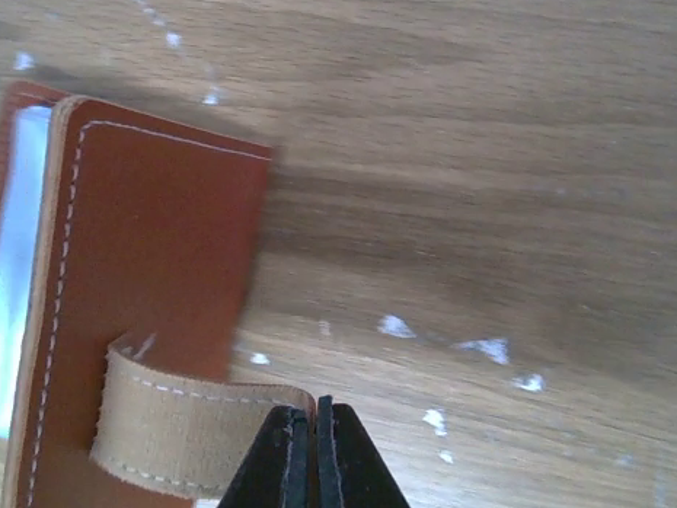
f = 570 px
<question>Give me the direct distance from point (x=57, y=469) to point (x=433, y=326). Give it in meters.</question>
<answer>0.092 m</answer>
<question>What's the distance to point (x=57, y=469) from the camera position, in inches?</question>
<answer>3.8 in</answer>
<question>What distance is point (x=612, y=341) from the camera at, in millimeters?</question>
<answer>141 mm</answer>
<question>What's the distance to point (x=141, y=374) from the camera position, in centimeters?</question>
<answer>9.5 cm</answer>
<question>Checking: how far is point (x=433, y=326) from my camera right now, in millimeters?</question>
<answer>149 mm</answer>
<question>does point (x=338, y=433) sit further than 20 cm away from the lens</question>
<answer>nope</answer>
